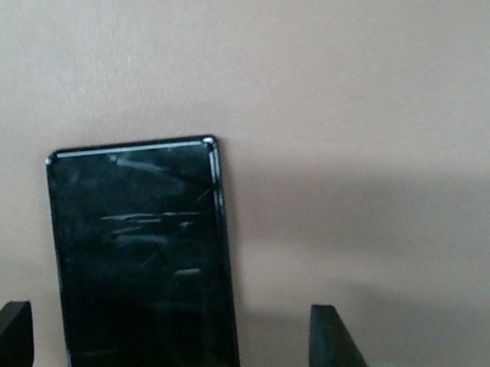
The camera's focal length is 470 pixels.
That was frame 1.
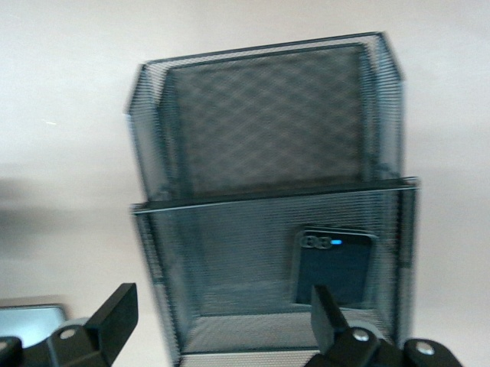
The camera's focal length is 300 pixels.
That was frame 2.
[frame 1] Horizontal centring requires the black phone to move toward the right.
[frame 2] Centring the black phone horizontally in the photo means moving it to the left.
